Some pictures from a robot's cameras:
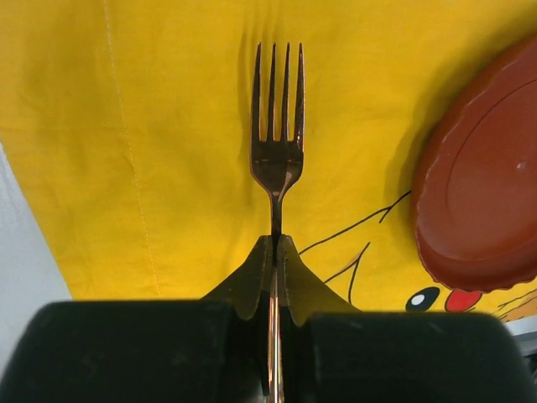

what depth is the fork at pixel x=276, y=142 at 14.3 cm
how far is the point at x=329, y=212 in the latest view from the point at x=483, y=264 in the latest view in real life 13.8 cm
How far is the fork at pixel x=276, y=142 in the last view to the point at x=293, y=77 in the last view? 2.9 cm
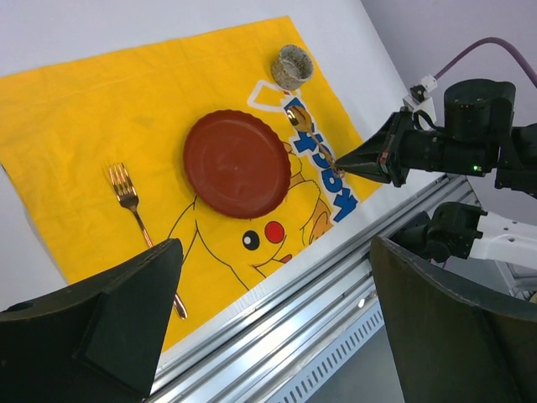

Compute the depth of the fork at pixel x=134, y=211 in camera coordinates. 42.1 cm
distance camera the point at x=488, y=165 40.8 cm
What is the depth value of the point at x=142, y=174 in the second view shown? 43.7 cm
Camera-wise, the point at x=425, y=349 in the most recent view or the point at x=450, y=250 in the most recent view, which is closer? The point at x=425, y=349 in the most recent view
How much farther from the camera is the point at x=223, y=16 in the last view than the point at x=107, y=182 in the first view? 43.1 cm
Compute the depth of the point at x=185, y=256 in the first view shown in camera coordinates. 17.3 cm
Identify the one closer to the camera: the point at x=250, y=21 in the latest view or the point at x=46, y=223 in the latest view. The point at x=46, y=223 in the latest view
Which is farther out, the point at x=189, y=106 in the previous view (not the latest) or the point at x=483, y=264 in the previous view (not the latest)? The point at x=483, y=264 in the previous view (not the latest)
